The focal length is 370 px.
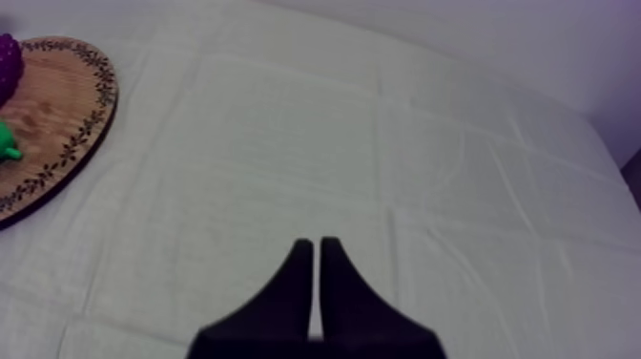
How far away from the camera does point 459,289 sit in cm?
31.1

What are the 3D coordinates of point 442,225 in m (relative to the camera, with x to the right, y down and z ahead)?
(0.110, 0.044, 0.356)

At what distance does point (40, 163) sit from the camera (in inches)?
10.81

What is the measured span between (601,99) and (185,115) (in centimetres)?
79.5

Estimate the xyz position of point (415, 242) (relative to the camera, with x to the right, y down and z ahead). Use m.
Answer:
(0.078, 0.057, 0.335)

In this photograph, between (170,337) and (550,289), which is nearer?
(170,337)

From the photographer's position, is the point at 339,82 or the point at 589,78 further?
the point at 589,78

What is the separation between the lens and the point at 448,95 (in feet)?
1.715

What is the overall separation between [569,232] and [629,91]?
19.70 inches

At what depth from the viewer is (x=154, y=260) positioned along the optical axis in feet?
0.846

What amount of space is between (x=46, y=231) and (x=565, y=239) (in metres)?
0.554

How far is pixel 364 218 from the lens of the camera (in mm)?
339

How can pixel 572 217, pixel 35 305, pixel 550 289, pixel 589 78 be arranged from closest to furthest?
pixel 35 305, pixel 550 289, pixel 572 217, pixel 589 78

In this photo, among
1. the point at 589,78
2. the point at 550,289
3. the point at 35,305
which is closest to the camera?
the point at 35,305

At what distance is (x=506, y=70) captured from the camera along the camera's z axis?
2.014 feet

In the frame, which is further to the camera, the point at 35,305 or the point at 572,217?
the point at 572,217

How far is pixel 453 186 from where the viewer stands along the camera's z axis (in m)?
0.399

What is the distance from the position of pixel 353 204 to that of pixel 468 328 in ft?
0.511

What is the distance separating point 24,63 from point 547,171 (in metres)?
0.747

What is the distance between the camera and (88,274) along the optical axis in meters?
0.232

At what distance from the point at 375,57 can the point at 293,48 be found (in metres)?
0.126

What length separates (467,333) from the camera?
28.4 cm

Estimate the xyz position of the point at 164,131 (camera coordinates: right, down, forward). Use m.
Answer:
(-0.168, -0.050, 0.346)
